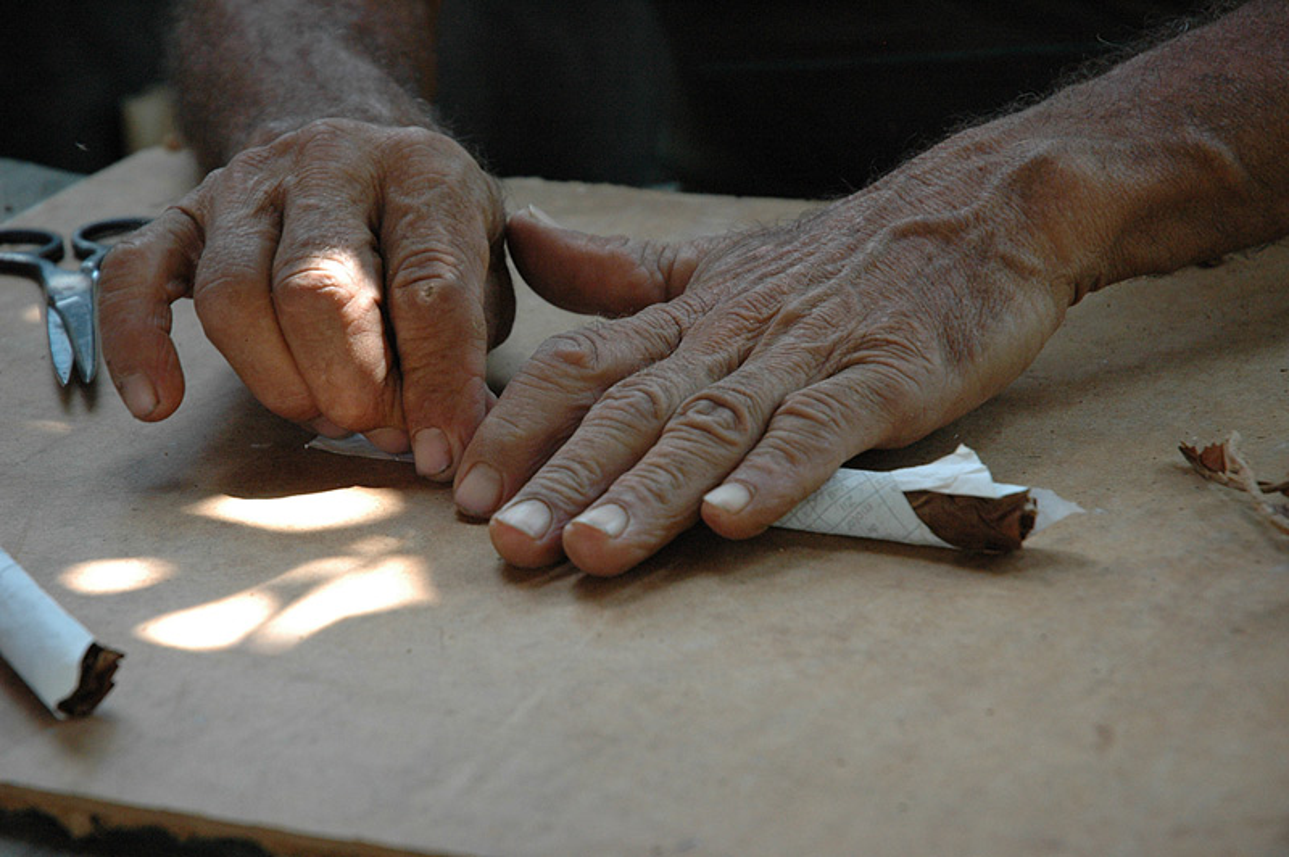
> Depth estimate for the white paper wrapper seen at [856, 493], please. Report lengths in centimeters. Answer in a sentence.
The distance between the lens and the white paper wrapper seen at [856, 493] is 39.6 cm.
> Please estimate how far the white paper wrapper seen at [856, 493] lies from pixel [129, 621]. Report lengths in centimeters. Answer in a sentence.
Between the white paper wrapper seen at [856, 493] and pixel [129, 621], the distance is 18.5 cm.
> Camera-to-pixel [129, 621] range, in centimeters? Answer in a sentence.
The distance between the lens and pixel [129, 621] is 37.5 cm.
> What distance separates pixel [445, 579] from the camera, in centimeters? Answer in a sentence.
The image puts pixel [445, 579] at a depth of 39.2 cm.
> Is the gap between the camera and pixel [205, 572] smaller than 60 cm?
Yep.
